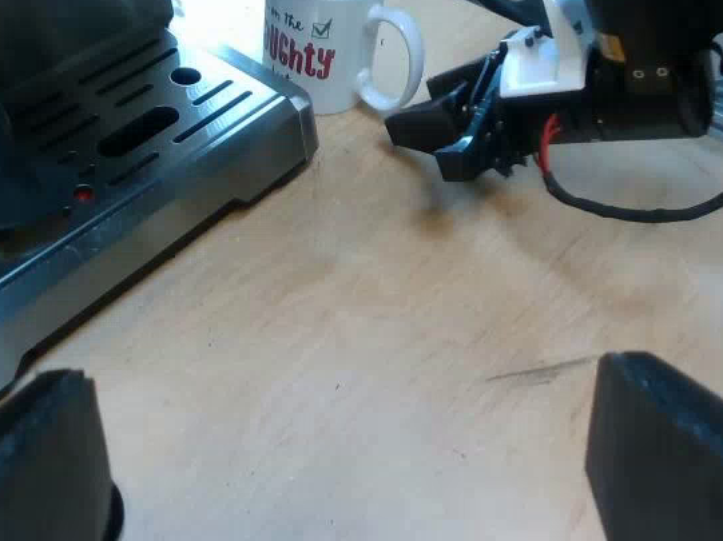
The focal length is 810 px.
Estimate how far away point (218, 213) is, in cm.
49.8
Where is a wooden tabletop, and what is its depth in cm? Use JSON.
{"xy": [394, 327], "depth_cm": 45.1}
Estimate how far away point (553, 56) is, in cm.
44.2
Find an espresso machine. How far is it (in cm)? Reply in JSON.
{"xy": [87, 155], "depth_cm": 44.0}
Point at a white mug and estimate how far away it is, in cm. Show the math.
Position in the image: (321, 27)
Edge pixels: (265, 24), (416, 24)
Span in pixels = 416 - 265 = 151 px
Real span ≈ 10.2 cm
Depth = focal length * real span / span in pixels = 810 * 10.2 / 151 = 54.7 cm
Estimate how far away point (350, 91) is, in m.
0.56
